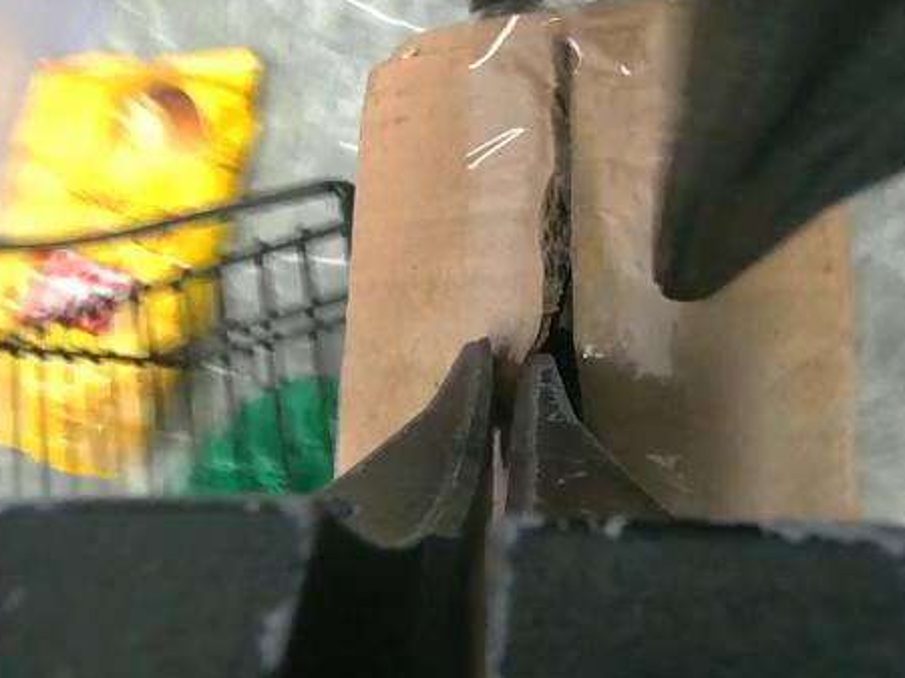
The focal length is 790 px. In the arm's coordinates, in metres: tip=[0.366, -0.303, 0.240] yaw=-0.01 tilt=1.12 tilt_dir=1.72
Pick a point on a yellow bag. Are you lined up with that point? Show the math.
Yellow bag: pixel (121, 139)
Spot straight below the gripper: (691, 416)
Offset right in the picture ≈ -0.317 m
Offset up in the picture ≈ 0.155 m
Picture right, in the arm's axes = (cos(yaw), sin(yaw)) = (cos(-0.01), sin(-0.01)) = (1.000, -0.010)
Picture up, in the arm's axes = (-sin(yaw), cos(yaw)) = (0.010, 1.000)
Move = offset right × picture right + offset up × picture up = -0.317 × (1.000, -0.010) + 0.155 × (0.010, 1.000) = (-0.315, 0.158) m
New position = tip + move = (0.366, -0.303) + (-0.315, 0.158) = (0.051, -0.145) m
Distance to move = √((-0.315)² + 0.158²) = 0.352 m
Lined up (within 0.02 m)? 0.352 ≥ 0.02, so no
